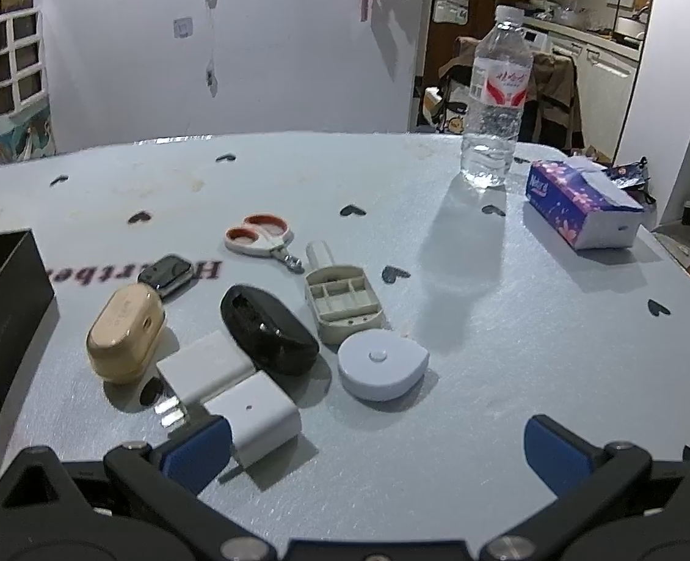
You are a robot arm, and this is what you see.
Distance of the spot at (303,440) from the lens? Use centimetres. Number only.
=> 25.6
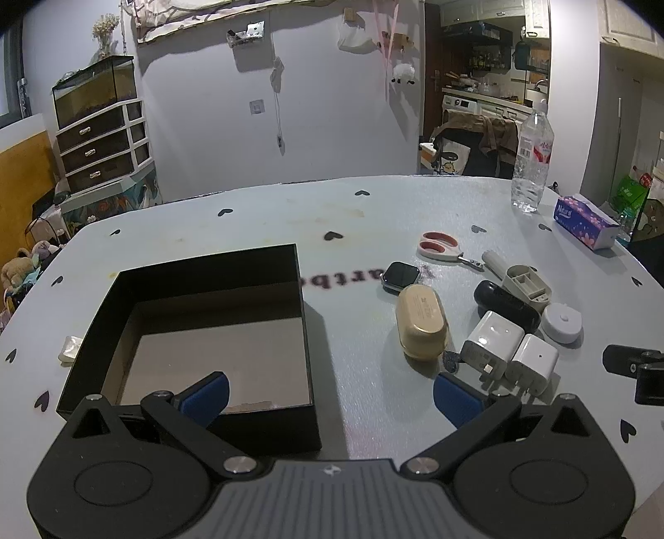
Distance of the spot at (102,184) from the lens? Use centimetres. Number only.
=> 84.2
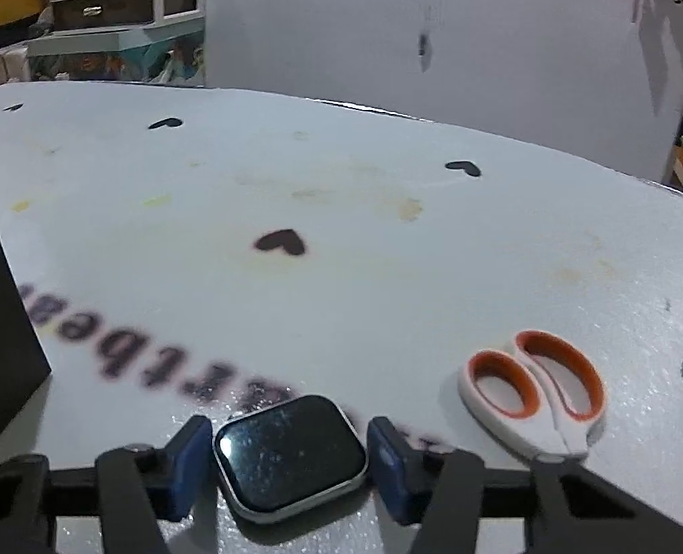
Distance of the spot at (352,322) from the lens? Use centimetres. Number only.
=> 22.0
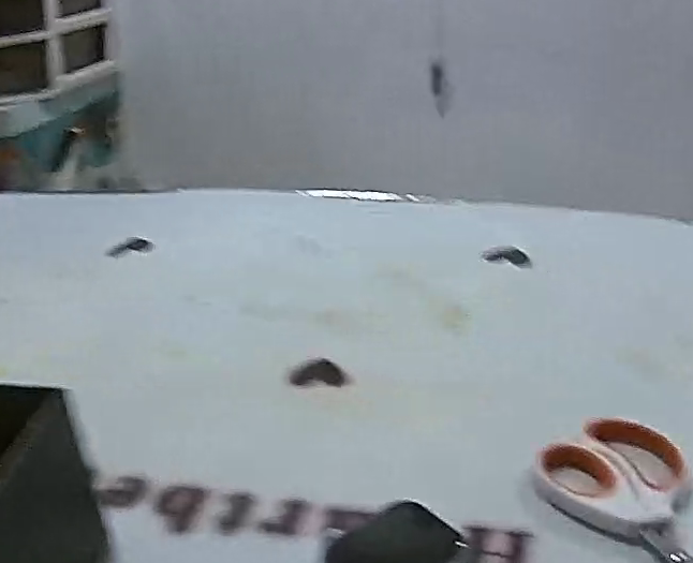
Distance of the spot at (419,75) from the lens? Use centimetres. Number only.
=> 120.3
